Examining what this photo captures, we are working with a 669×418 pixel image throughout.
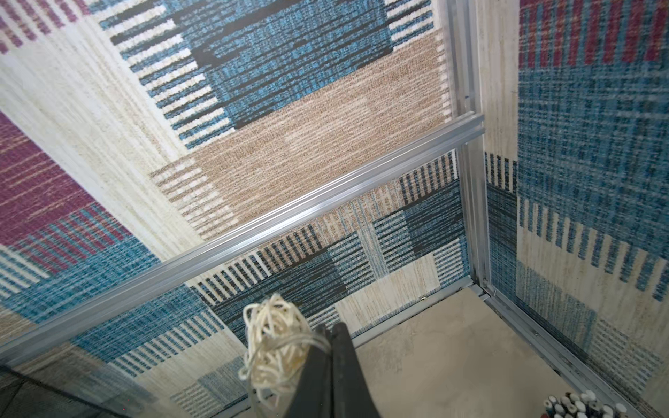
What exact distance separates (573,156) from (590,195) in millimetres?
48

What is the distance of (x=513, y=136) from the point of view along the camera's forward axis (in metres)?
0.342

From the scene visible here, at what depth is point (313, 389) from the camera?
0.208 feet

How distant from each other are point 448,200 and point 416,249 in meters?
0.128

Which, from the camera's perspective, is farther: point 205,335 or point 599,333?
point 205,335

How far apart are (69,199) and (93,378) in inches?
14.33

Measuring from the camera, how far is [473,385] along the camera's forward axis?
0.425 meters

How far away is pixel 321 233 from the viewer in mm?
474

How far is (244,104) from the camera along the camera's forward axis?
0.329 meters

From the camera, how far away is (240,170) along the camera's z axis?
36.6cm

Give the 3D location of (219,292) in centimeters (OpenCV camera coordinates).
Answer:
(-21.7, 15.5, 45.9)

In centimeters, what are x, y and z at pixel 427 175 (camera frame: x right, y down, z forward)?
(20.0, -6.1, 48.5)

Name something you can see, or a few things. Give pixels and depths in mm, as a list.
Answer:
- cream woven ball (277, 343): 98 mm

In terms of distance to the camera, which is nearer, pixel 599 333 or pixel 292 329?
pixel 292 329

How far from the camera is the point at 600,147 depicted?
0.821 feet

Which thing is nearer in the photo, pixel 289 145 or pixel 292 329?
pixel 292 329

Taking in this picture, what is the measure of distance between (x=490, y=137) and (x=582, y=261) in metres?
0.205

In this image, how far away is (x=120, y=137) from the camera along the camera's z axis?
0.305 meters
